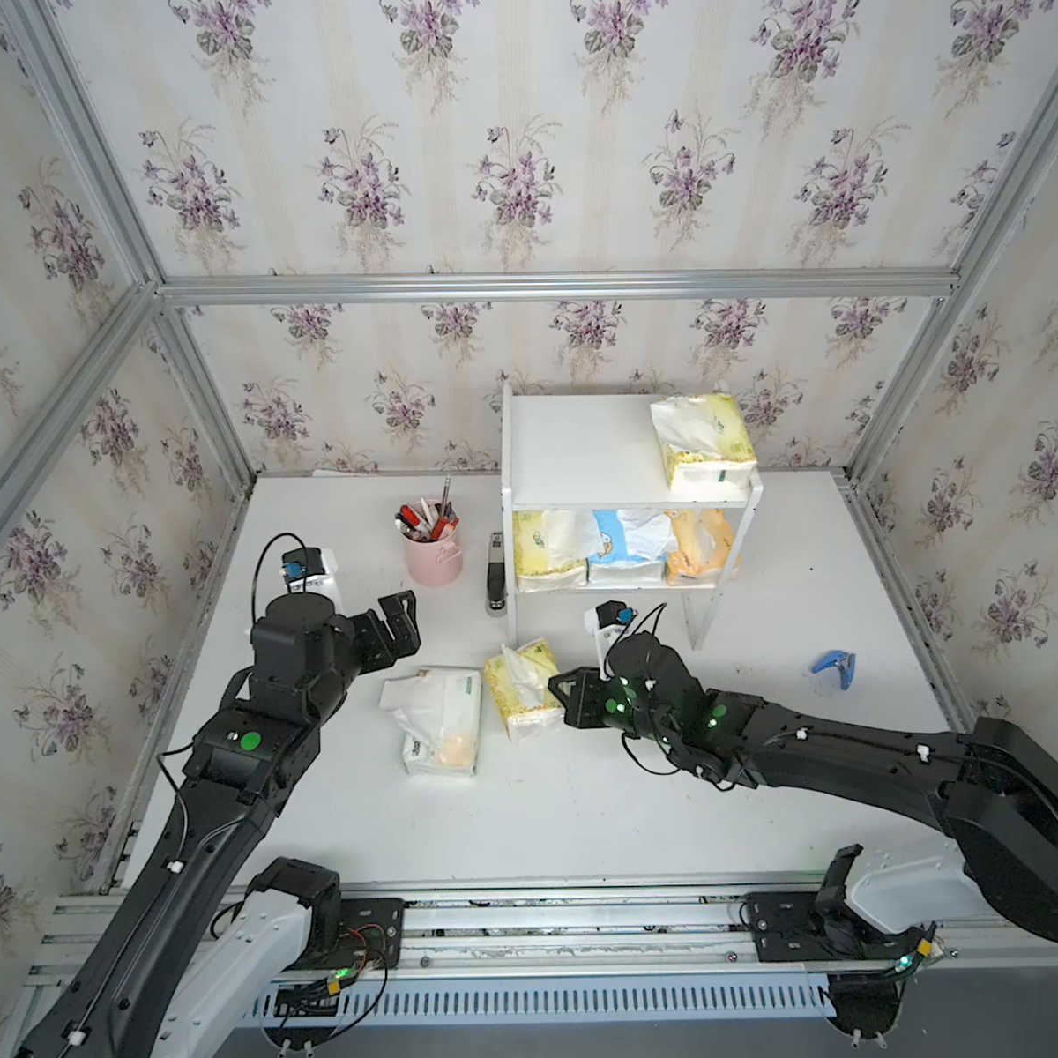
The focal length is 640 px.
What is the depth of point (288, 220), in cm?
91.2
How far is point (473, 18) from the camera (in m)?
0.746
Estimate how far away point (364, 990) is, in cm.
70.9
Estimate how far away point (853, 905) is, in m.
0.627
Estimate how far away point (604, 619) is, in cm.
76.3
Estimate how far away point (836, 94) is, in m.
0.806
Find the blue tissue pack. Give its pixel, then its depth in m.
(615, 563), 0.837 m
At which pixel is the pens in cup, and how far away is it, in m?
(424, 523), 1.023 m
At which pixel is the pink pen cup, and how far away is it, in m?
(432, 563), 1.009 m
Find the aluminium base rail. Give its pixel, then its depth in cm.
(498, 955), 73.4 cm
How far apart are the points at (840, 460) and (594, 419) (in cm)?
69.5
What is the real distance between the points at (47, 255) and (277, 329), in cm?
31.3
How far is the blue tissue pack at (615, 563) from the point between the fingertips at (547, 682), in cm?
17.6
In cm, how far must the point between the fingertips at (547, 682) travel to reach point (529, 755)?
12.6
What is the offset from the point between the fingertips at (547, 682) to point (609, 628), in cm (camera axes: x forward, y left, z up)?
-7.3, -7.0, 8.1
